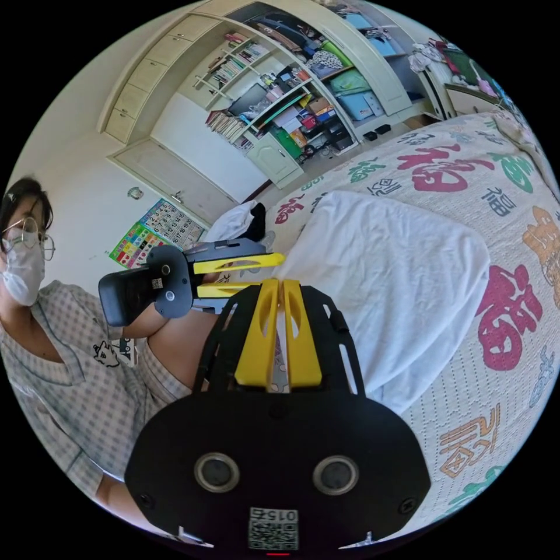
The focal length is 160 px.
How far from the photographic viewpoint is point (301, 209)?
1.556ft

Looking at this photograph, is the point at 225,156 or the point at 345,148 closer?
the point at 345,148

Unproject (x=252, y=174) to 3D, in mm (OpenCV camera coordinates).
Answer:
(-471, -1854, 2389)

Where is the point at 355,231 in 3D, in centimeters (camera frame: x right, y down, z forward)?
(14.6, -10.2, 29.0)

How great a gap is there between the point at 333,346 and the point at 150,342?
46.8 centimetres

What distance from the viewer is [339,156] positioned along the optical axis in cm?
149.9

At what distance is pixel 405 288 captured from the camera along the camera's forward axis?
0.185 meters

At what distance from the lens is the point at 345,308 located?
0.237 meters

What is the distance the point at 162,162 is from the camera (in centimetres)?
167.7

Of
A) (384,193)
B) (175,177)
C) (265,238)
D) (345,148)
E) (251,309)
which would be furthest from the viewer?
(175,177)

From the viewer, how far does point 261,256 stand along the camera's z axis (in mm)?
152

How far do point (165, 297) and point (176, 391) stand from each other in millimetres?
331

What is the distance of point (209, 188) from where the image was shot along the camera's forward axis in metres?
2.362

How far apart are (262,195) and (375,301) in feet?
9.174

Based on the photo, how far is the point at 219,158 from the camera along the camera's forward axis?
6.888 feet

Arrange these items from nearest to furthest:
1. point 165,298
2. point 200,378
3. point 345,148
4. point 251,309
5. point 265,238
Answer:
point 200,378 → point 251,309 → point 165,298 → point 265,238 → point 345,148

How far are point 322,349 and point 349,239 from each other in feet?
0.902

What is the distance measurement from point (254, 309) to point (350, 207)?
349mm

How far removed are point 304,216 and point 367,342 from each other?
0.373m

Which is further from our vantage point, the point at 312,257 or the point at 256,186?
the point at 256,186

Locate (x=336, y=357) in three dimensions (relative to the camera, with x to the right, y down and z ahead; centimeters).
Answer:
(2.5, 3.2, 6.5)

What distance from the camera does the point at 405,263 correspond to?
19.9 cm
